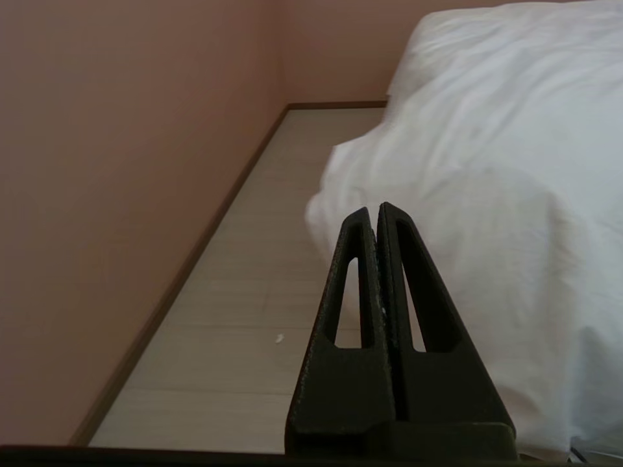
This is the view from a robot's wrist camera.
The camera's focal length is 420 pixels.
**Measured from the camera, is pixel (202, 191) farther than pixel (507, 303)? Reply YES or NO.**
YES

**If you stretched a string from pixel (477, 222) straight to pixel (415, 19), how long would it be? Reply in plain English.**
approx 94.0 inches

**Find which of pixel (132, 194) and pixel (607, 440) lies farther from the camera. Reply in plain English.**
It's pixel (132, 194).

**Pixel (618, 269): less than 40 inches from camera? Reply YES or NO.**
YES

